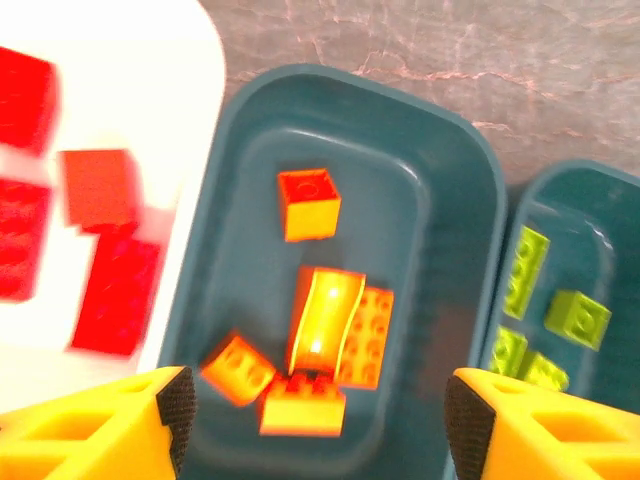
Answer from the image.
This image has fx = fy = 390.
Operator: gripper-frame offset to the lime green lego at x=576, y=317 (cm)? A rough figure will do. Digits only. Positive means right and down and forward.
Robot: [+19, +11, +17]
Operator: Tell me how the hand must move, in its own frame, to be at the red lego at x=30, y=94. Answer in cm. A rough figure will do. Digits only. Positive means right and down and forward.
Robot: [-15, -5, +14]
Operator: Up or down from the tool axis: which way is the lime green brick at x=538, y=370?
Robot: down
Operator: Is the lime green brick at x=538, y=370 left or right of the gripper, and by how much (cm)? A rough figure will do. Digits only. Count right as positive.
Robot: +16
